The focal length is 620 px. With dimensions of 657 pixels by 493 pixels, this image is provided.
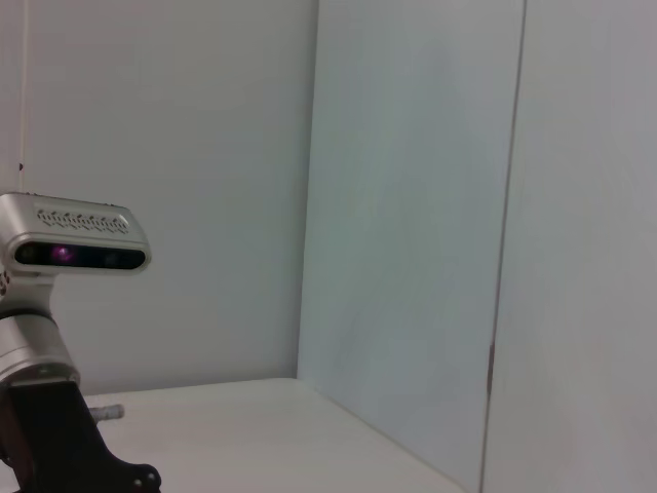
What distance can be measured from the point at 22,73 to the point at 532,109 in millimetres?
511

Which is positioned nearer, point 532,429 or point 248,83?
point 532,429

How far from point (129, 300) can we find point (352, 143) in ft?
1.07

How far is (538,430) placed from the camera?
52.7 cm

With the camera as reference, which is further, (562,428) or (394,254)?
(394,254)

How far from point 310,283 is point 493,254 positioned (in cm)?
32.2

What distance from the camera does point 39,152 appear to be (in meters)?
0.67

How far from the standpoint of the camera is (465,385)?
59.9cm

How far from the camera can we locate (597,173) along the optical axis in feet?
1.59

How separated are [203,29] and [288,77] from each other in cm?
12.4

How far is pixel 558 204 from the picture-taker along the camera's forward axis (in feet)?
1.68

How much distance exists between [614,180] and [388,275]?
0.28m

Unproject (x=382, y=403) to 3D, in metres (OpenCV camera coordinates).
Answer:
(0.053, 0.175, 0.705)

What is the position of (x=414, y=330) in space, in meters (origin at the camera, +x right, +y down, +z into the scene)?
(0.084, 0.087, 0.662)

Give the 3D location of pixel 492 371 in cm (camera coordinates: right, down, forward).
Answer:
(14.3, 11.3, 57.1)

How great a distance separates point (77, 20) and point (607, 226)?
0.57 m

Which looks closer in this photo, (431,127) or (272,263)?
(431,127)

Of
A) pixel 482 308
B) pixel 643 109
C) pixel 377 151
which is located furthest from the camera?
pixel 377 151

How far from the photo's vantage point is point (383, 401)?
27.69 inches

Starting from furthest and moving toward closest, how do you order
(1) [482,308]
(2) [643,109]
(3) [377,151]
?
(3) [377,151] → (1) [482,308] → (2) [643,109]

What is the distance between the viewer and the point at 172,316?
773 millimetres

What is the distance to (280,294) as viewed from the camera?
2.784ft

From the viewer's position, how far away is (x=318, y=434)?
2.218 feet
